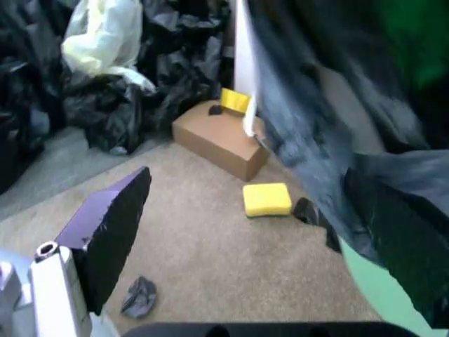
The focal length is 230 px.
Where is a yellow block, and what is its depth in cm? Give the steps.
Position in the image: (236, 101)
Opposite edges: (221, 96), (247, 105)
Span in pixels = √((247 − 221)² + (105 − 96)²) = 28 px
Actual span ≈ 9.6 cm
Distance = focal length × actual span ÷ span in pixels = 230 × 9.6 ÷ 28 = 78.9 cm
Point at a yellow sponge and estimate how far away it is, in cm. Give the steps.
Position in the image: (265, 199)
Opposite edges: (244, 200), (290, 198)
Span in pixels = √((290 − 244)² + (200 − 198)²) = 46 px
Actual span ≈ 11.2 cm
Distance = focal length × actual span ÷ span in pixels = 230 × 11.2 ÷ 46 = 56.0 cm
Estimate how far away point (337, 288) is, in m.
0.44
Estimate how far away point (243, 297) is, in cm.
43.1
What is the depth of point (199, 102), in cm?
83.7
